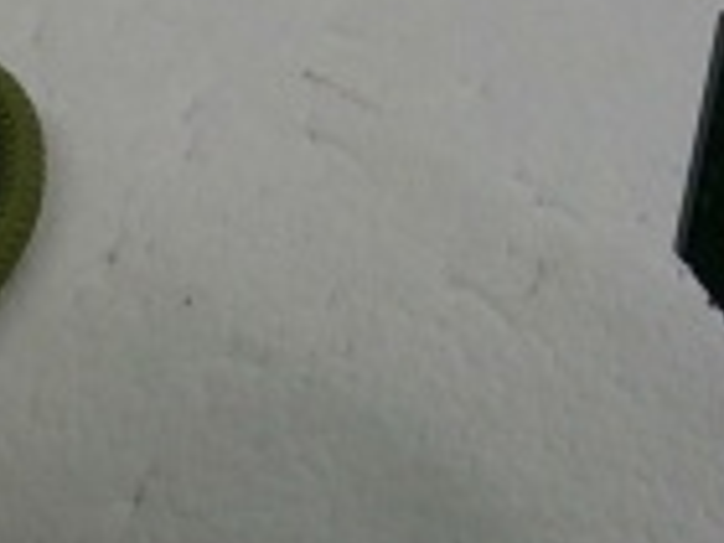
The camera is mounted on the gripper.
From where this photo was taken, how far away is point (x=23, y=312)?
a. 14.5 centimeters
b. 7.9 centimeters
a
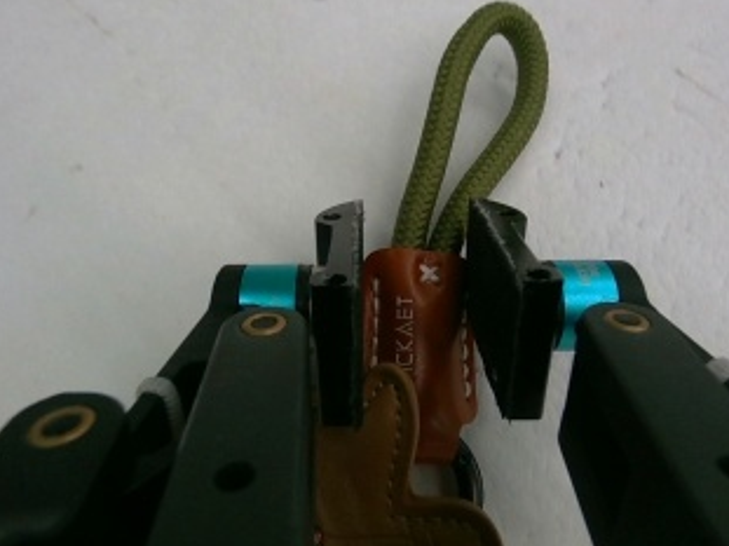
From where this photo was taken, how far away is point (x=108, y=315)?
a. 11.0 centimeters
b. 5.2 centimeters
a
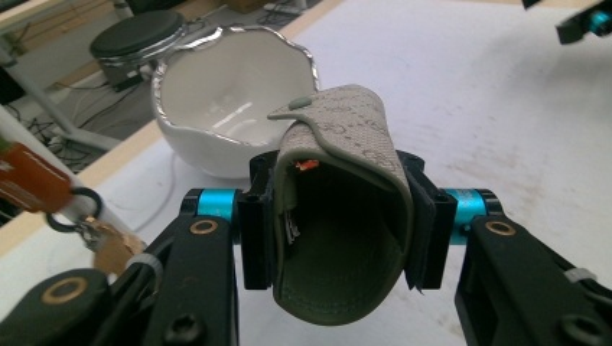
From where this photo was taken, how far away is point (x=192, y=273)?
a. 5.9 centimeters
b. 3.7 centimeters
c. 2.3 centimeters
a
